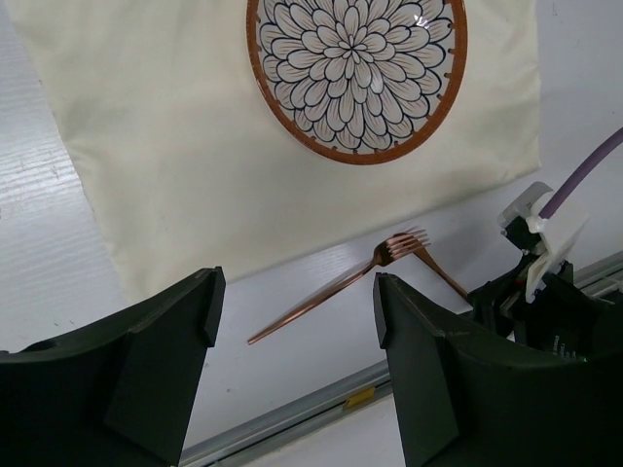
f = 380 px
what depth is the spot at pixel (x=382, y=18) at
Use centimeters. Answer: Approx. 34.7 cm
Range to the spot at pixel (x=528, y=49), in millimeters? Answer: Approx. 403 mm
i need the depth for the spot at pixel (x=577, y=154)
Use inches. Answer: Approx. 19.0 in
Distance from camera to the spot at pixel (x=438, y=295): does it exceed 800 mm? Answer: Nope
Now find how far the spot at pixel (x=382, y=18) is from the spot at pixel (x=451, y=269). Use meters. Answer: Approx. 0.280 m
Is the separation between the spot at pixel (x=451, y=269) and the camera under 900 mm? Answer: Yep
